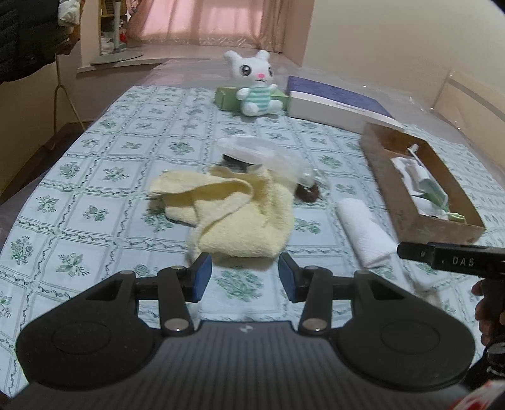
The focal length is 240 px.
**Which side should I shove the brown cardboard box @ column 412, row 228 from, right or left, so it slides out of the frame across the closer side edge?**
left

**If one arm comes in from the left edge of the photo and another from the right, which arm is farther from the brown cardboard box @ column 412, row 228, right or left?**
left

